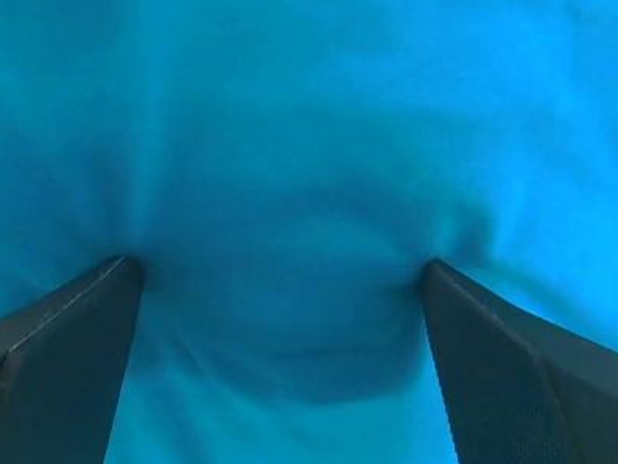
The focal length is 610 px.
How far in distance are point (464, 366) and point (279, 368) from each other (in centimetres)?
5.4

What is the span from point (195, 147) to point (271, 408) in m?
0.071

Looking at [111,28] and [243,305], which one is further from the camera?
[243,305]

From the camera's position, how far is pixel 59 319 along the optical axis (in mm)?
101

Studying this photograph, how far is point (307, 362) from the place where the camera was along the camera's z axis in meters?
0.154

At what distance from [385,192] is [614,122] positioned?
0.056m

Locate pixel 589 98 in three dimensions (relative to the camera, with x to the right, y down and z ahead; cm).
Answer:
(6.4, -3.0, 14.0)

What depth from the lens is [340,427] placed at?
0.537 ft

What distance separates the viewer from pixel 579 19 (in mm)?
133

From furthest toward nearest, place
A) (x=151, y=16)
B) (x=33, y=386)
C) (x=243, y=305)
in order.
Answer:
(x=243, y=305) → (x=151, y=16) → (x=33, y=386)

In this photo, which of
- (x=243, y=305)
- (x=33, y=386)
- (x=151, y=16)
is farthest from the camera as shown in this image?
(x=243, y=305)

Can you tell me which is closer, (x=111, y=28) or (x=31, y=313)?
(x=31, y=313)

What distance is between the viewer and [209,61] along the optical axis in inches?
5.04

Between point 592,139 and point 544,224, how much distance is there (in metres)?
0.023

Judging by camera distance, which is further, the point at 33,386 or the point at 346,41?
the point at 346,41

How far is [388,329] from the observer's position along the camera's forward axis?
15.4 cm

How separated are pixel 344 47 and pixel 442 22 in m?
0.022

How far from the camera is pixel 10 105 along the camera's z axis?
0.420 ft

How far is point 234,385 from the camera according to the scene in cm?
15.7

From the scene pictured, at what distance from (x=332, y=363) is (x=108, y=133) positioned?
7.8 cm

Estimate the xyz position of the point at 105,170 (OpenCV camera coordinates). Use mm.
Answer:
(-46, -14, 136)

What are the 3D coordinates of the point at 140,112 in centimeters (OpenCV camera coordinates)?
(-3.7, -2.6, 13.1)

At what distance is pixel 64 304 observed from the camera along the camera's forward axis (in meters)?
0.108
